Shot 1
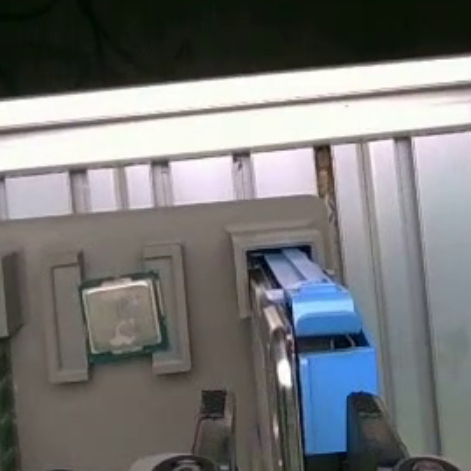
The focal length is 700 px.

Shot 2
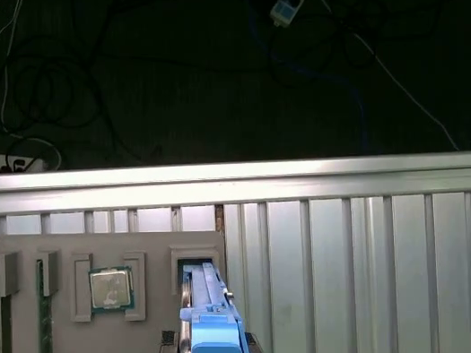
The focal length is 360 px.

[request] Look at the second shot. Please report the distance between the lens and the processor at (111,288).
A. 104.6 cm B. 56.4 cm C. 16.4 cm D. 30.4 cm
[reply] D
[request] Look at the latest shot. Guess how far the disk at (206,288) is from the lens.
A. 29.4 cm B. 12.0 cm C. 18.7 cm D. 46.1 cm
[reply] C
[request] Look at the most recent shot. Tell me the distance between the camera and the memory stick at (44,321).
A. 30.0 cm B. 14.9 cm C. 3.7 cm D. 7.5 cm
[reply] A
